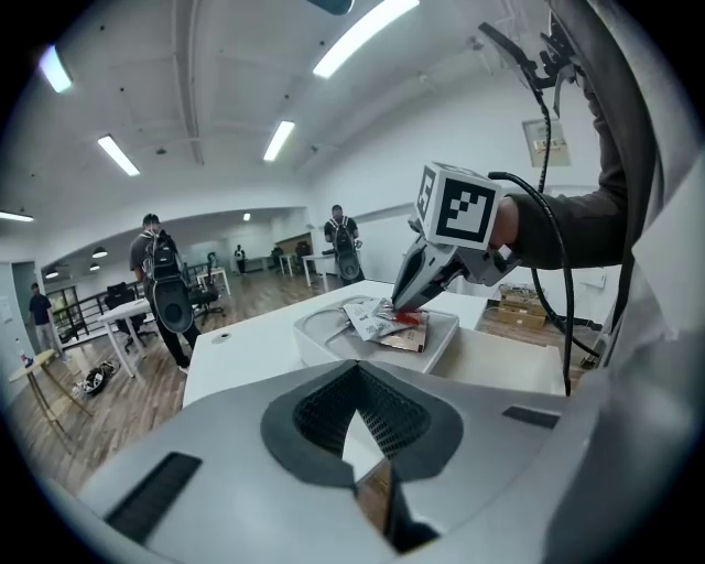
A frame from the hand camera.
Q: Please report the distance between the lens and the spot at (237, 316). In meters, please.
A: 2.444 m
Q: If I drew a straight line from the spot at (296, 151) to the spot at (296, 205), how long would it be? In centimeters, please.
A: 137.2 cm
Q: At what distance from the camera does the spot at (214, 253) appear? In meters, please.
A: 2.424 m
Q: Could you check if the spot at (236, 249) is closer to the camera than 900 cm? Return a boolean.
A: true
